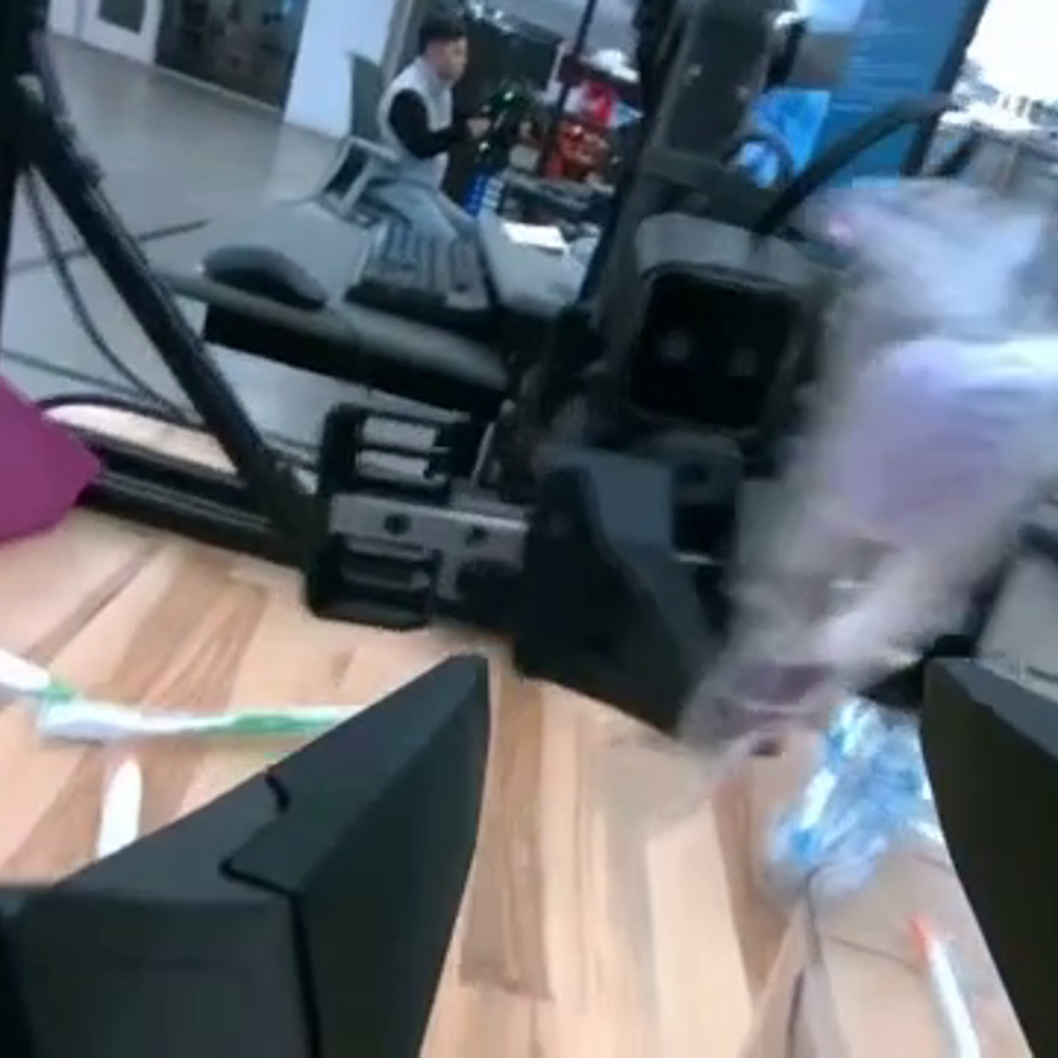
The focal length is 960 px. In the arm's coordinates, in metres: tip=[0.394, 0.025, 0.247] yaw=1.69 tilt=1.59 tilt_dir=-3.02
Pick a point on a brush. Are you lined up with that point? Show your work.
Brush: at (927, 483)
Spot straight below the gripper: below the image
Gap right in the image ≈ 0.016 m
Gap up in the image ≈ 0.007 m
Image right, in the arm's axes = (cos(yaw), sin(yaw)) = (cos(1.69), sin(1.69)) = (-0.119, 0.993)
Image up, in the arm's axes = (-sin(yaw), cos(yaw)) = (-0.993, -0.119)
Move = gap right · image right + gap up · image up = 0.016 · (-0.119, 0.993) + 0.007 · (-0.993, -0.119) = (-0.009, 0.015) m
New position = tip + move = (0.394, 0.025) + (-0.009, 0.015) = (0.385, 0.040) m
Distance to move = √((-0.009)² + 0.015²) = 0.017 m
Lined up (within 0.02 m)? 0.017 < 0.02, so yes
